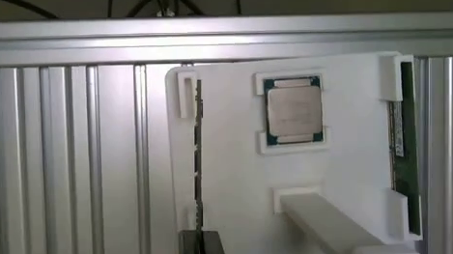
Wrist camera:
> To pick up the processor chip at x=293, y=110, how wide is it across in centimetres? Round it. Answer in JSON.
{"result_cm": 4}
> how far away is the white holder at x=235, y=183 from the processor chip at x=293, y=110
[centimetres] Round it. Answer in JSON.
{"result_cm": 8}
